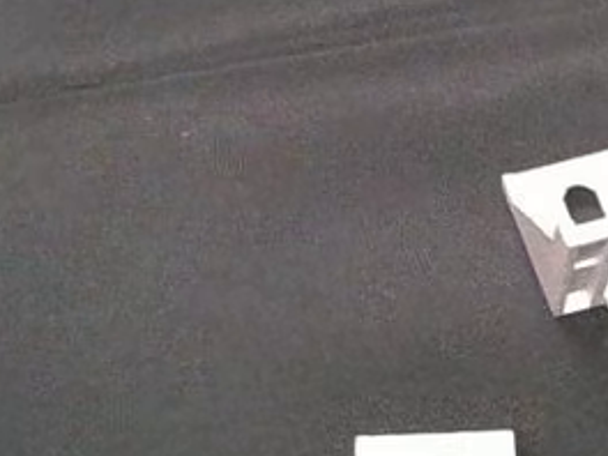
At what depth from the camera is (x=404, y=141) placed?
0.804 feet

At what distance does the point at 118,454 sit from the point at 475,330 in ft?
0.295

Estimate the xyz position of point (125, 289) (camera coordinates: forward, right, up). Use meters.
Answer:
(0.237, -0.046, -0.016)

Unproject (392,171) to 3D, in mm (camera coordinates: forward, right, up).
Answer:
(241, 24, 15)

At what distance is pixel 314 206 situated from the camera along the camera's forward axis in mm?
240

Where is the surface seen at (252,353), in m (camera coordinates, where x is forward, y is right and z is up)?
(0.224, -0.012, -0.031)

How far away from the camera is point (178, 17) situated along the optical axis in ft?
0.909

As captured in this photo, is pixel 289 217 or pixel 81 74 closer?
pixel 289 217

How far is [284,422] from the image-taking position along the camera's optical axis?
8.45 inches

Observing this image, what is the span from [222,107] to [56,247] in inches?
2.35

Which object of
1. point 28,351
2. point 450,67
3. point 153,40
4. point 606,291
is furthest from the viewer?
point 153,40

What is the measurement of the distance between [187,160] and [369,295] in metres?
0.066

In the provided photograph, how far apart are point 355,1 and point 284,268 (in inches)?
3.50

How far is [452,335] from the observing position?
0.218m

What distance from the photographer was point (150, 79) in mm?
268

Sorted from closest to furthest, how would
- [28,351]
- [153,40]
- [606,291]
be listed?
[606,291] < [28,351] < [153,40]

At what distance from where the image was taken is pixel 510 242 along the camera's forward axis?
227 millimetres

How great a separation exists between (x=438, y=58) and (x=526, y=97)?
0.028 metres

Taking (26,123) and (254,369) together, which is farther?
(26,123)

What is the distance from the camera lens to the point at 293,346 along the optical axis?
223mm

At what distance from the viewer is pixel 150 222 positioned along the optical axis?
24.5 centimetres

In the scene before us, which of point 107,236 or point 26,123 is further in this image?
point 26,123
